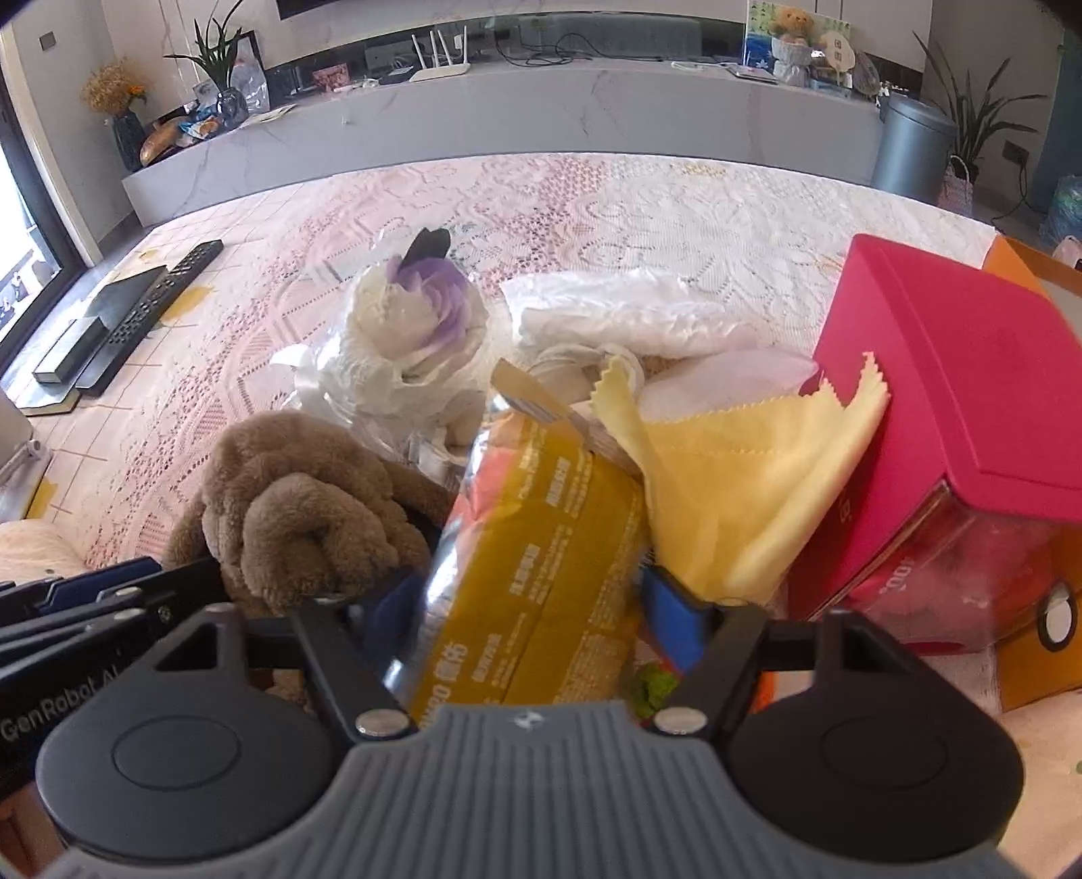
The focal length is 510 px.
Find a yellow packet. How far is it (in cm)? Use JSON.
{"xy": [531, 618], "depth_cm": 13.0}
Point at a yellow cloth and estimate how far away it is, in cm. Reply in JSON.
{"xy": [742, 483], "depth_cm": 16.4}
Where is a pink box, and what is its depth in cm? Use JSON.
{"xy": [941, 529], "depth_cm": 10.0}
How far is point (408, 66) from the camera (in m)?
1.381
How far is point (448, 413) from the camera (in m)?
0.205
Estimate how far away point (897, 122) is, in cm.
97.7
